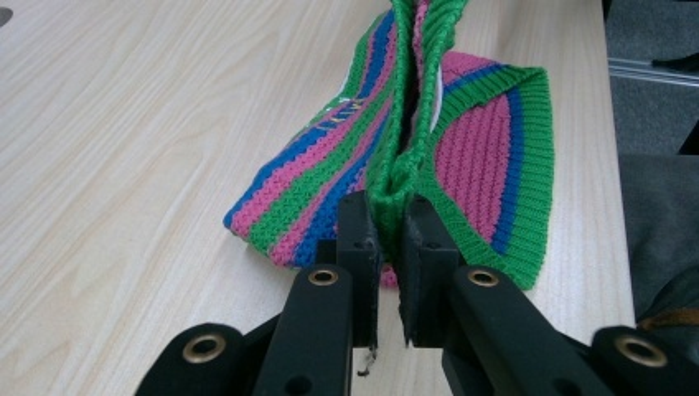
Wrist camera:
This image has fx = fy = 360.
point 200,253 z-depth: 0.180 metres
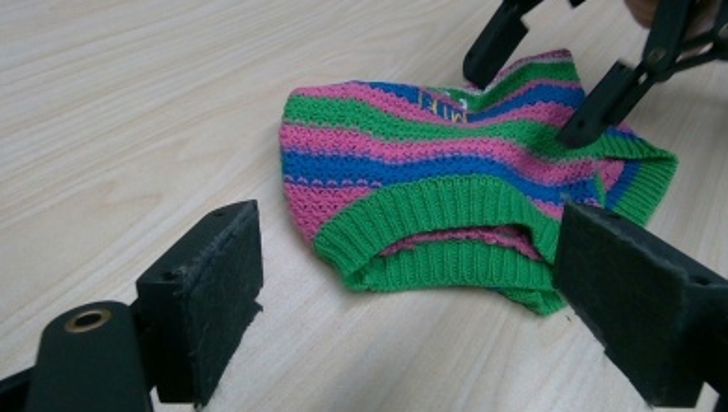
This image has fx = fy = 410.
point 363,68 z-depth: 0.262 metres
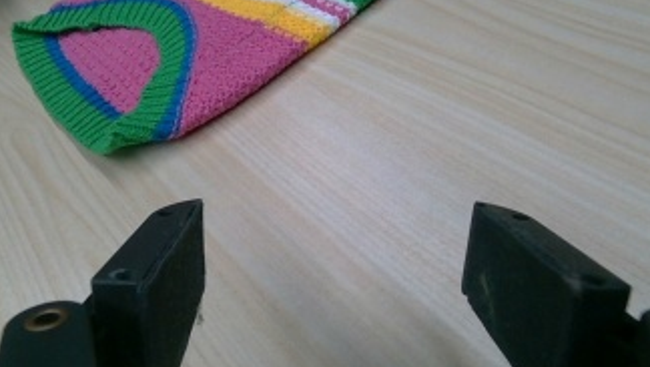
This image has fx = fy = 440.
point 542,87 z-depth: 0.170 metres
